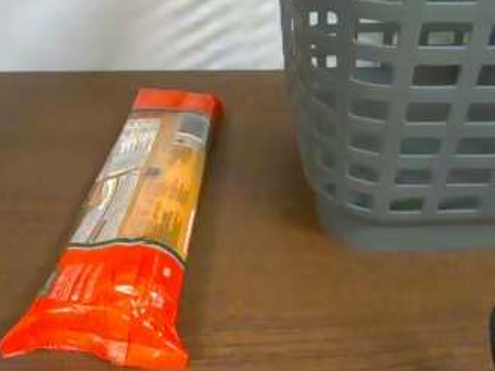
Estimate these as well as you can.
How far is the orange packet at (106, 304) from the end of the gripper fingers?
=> 7.7 in in a straight line.
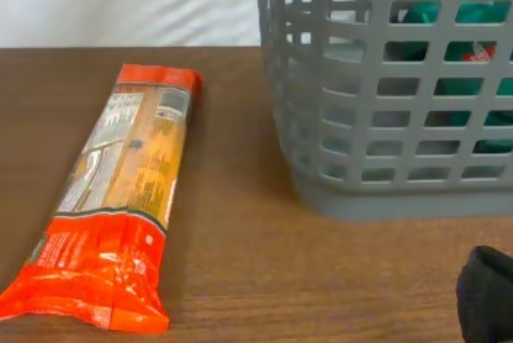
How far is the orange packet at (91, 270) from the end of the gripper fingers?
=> 7.7 in in a straight line.
